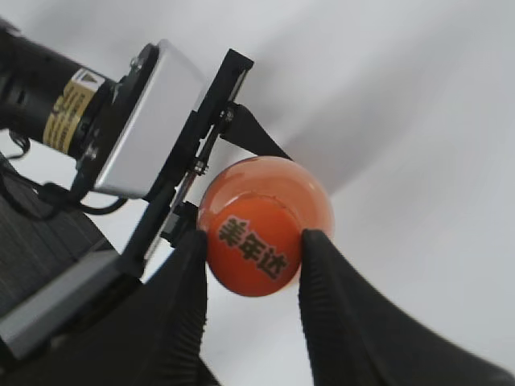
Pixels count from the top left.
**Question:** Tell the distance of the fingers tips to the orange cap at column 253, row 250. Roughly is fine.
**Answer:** Around 1 cm to the orange cap at column 253, row 250.

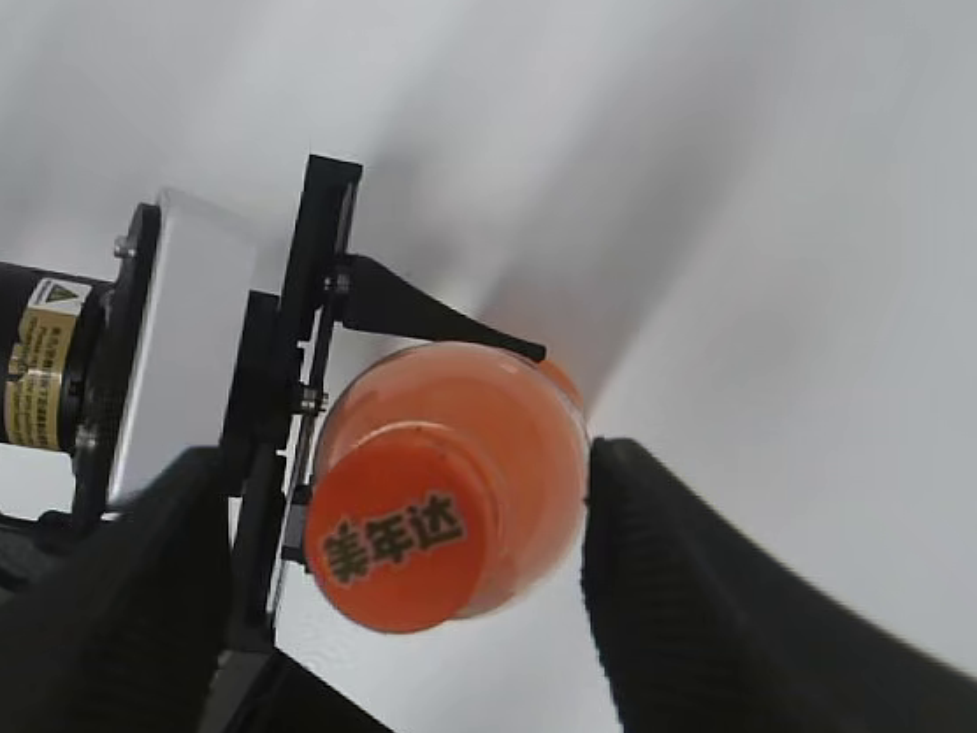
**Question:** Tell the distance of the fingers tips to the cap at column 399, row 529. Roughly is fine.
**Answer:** Around 1 cm to the cap at column 399, row 529.

